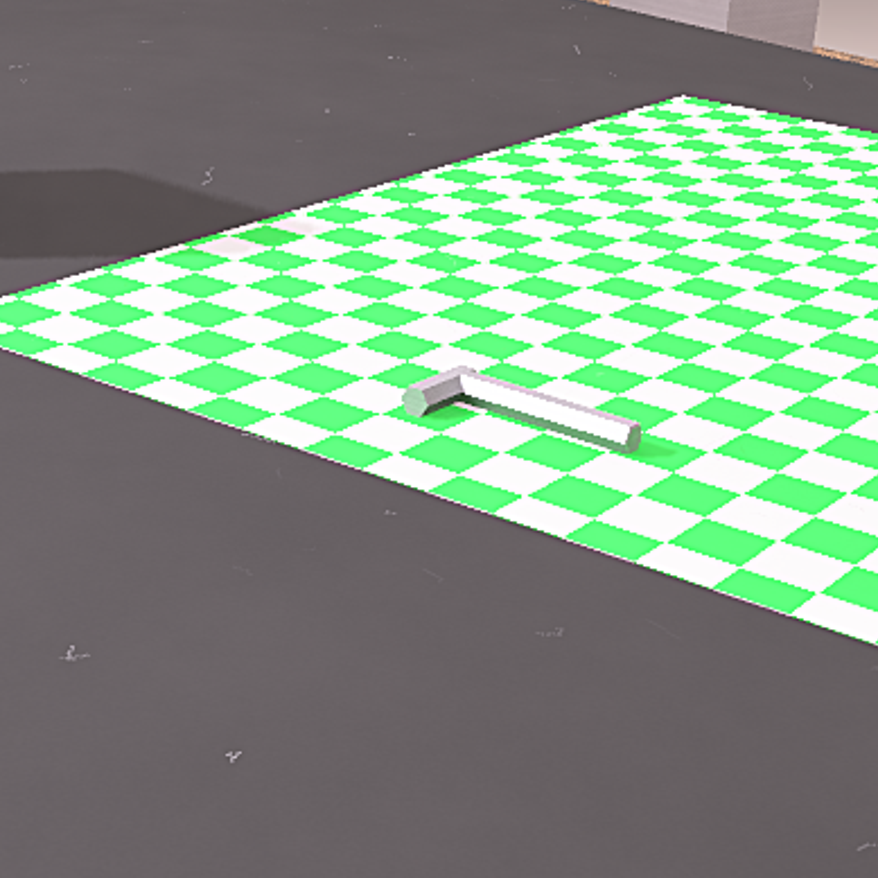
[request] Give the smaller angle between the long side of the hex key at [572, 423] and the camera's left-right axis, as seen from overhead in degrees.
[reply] Around 36 deg.
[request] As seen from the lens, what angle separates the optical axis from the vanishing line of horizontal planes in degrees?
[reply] Around 22 deg.
